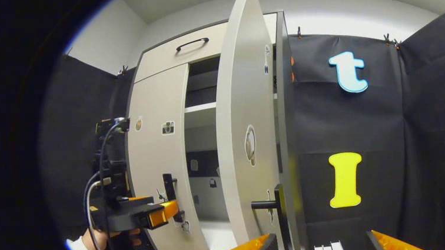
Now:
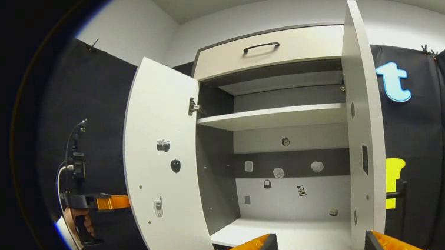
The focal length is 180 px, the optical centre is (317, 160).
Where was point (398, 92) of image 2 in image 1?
[352, 82]
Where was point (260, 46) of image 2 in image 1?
[191, 43]
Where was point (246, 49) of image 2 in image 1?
[179, 47]
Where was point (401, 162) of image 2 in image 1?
[357, 157]
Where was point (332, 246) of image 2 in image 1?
out of view
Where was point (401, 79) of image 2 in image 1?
[357, 68]
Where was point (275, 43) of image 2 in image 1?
[204, 39]
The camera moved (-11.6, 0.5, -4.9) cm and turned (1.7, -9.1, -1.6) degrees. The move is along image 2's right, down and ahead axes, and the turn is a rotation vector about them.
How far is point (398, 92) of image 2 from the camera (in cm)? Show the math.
In image 1: (352, 82)
Lens distortion: too large to triangulate
Depth ≈ 75.4 cm
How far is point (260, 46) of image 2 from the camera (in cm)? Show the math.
In image 1: (191, 43)
Lens distortion: too large to triangulate
Depth ≈ 36.1 cm
